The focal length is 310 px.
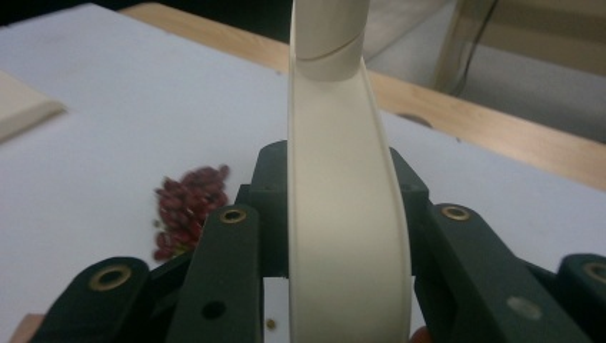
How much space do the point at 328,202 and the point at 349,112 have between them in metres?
0.030

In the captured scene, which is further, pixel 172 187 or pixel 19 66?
pixel 19 66

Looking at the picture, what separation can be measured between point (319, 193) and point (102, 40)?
47.5 centimetres

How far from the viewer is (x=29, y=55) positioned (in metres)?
0.382

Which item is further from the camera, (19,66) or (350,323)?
(19,66)

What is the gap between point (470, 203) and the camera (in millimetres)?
225

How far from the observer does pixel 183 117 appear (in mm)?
295

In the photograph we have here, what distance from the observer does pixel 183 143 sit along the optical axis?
269 millimetres

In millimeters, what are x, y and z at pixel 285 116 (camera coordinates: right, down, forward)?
(-17, -52, 298)

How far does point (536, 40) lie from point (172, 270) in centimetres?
141.1

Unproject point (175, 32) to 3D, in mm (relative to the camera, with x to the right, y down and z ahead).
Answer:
(-193, -211, 469)

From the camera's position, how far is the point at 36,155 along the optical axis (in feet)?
0.842

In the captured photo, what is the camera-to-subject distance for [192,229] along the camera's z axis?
19.7 cm

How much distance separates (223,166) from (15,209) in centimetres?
14.6

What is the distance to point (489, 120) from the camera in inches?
12.75

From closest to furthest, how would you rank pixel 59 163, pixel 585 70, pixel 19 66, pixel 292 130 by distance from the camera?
pixel 292 130
pixel 59 163
pixel 19 66
pixel 585 70

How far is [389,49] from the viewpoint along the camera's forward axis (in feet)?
6.487

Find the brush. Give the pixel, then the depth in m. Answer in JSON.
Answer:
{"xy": [343, 215], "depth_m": 0.071}
